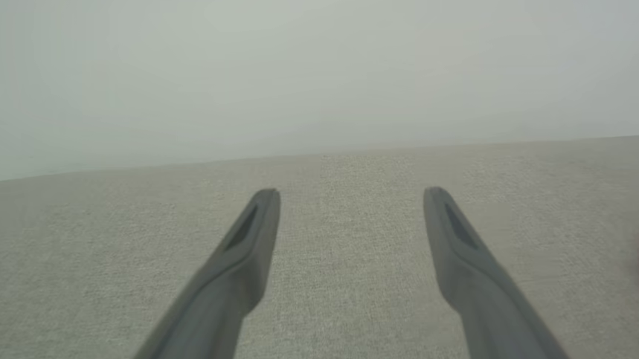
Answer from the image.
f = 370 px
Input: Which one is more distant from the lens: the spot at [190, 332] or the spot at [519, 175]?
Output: the spot at [519, 175]
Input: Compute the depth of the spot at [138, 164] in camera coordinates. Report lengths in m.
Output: around 0.646 meters
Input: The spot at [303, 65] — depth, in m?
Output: around 0.570 meters
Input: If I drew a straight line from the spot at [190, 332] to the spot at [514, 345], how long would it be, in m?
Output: around 0.056 meters
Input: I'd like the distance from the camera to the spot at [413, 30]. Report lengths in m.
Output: around 0.549 meters
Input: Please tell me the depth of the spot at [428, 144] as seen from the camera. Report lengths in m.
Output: around 0.649 meters
